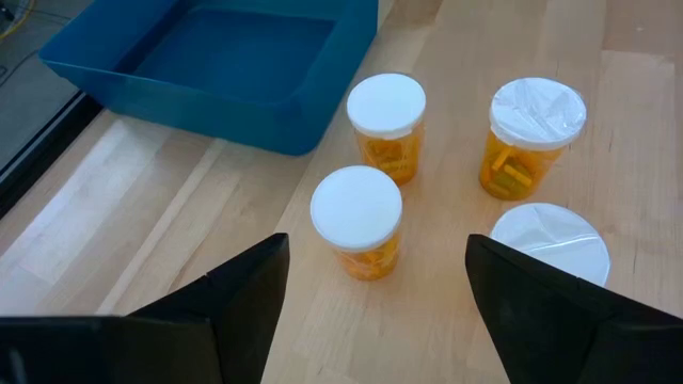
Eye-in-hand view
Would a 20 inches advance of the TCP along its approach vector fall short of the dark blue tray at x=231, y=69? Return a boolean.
false
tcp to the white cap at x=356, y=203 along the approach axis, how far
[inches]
2.4
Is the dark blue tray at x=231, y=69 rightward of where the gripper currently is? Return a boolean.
false
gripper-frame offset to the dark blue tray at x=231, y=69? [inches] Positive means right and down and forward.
-4.9, -2.2, 10.6
